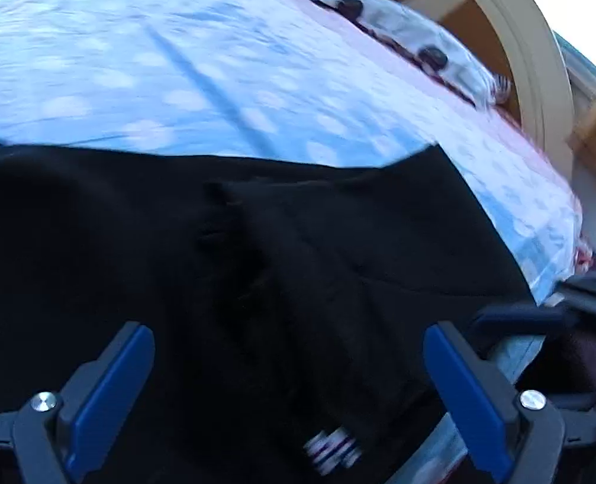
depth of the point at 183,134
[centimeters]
21.7 cm.
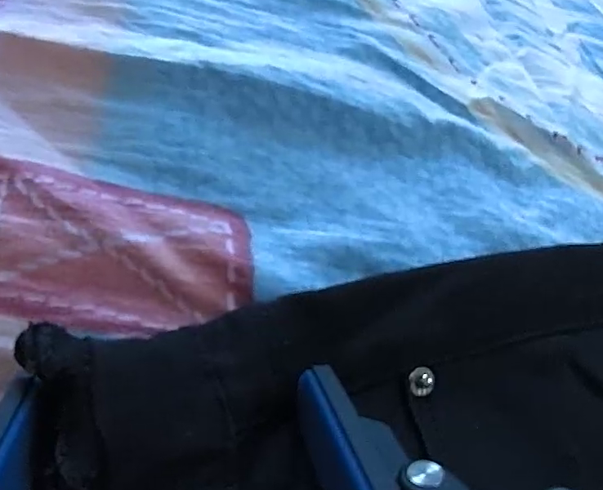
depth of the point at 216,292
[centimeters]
11.5 cm.
